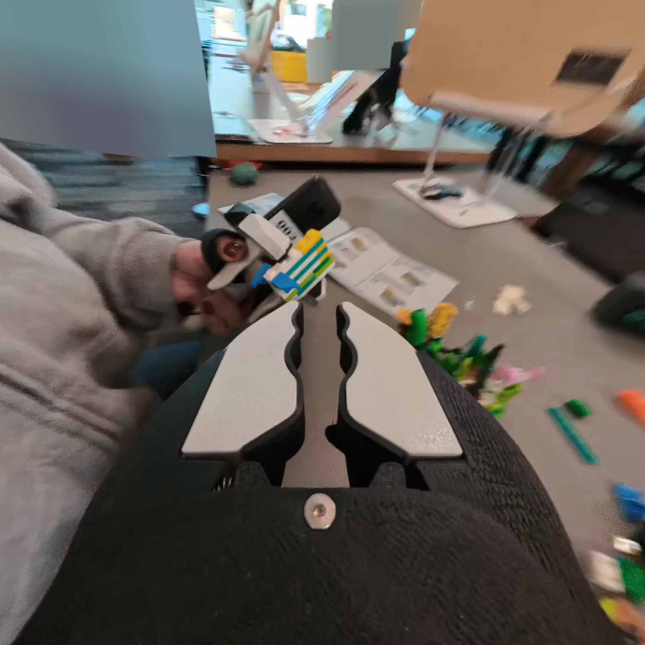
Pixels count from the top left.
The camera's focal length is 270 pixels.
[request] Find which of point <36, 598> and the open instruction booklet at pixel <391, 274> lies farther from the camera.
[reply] the open instruction booklet at pixel <391, 274>
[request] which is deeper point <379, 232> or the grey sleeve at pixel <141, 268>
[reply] point <379, 232>
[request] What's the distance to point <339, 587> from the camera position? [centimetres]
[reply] 4.1 centimeters
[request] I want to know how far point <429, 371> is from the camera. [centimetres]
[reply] 8.6 centimeters
